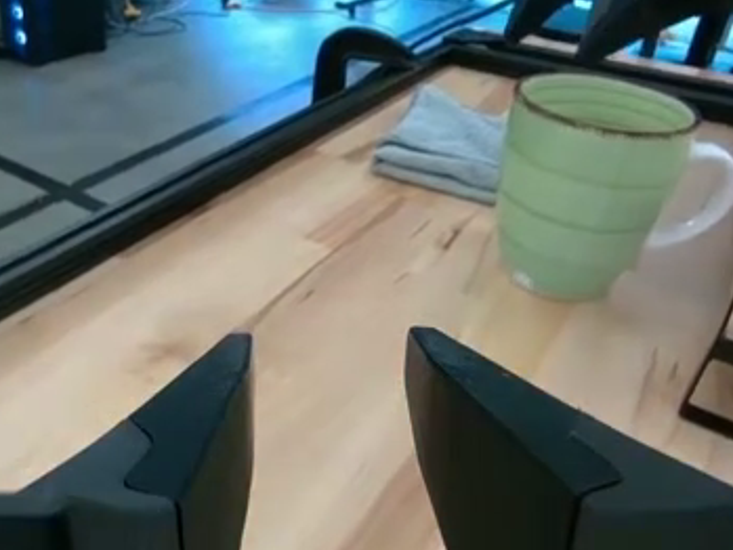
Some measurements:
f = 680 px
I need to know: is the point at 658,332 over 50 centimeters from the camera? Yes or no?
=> No
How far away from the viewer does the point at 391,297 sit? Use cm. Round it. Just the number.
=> 38
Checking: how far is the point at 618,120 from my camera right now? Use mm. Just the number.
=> 379
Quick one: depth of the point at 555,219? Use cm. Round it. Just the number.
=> 35
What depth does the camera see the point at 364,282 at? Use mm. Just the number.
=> 387
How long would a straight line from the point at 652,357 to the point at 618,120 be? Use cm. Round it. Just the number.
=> 12
